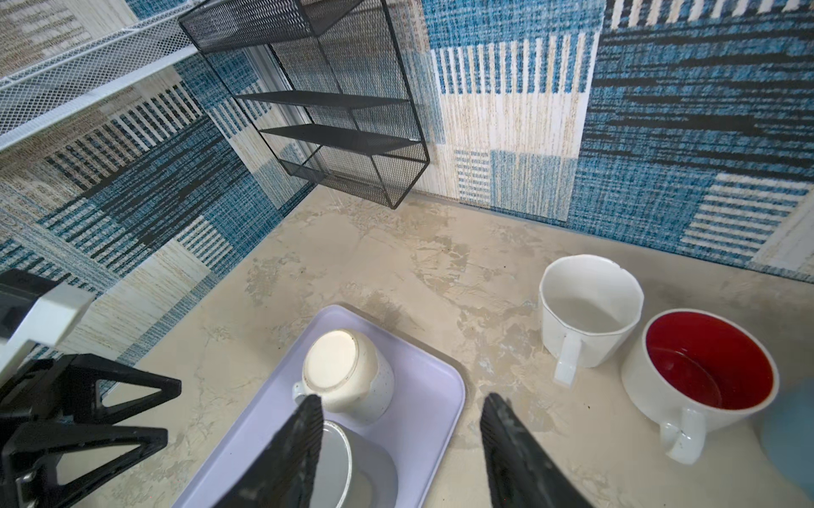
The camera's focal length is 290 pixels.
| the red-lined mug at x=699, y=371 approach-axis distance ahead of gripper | 143 millimetres |
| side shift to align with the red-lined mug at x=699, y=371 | right 306 millimetres |
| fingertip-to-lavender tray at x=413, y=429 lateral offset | right 17 millimetres |
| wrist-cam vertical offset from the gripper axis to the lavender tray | down 243 millimetres |
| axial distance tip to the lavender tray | 152 millimetres |
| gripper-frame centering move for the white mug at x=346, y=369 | left 58 millimetres, down 158 millimetres |
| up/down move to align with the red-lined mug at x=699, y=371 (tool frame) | down 147 millimetres |
